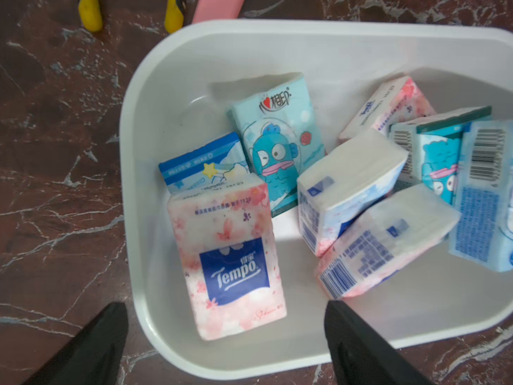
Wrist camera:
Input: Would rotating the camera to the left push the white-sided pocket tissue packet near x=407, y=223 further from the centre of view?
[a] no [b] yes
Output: b
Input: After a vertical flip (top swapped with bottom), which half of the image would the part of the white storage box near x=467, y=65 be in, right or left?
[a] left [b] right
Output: b
